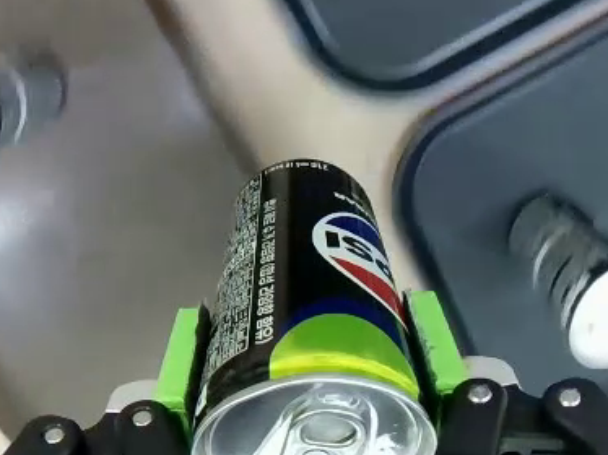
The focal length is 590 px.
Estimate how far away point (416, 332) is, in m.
0.128
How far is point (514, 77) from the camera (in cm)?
32.5
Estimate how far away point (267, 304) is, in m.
0.130
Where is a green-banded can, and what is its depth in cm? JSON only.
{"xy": [311, 420], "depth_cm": 10.7}
